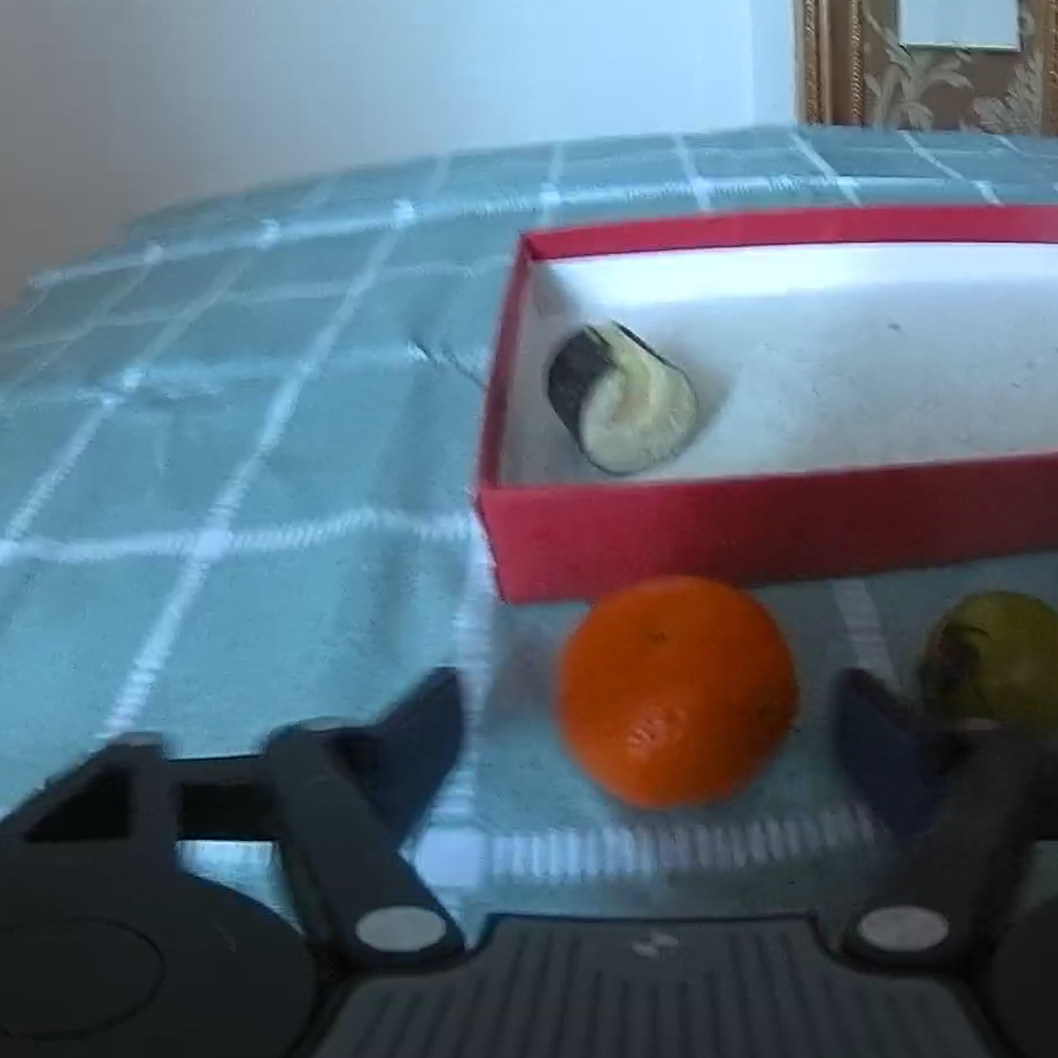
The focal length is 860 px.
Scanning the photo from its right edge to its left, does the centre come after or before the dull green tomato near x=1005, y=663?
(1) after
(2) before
1
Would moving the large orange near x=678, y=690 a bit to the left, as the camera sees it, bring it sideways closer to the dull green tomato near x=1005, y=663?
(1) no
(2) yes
1
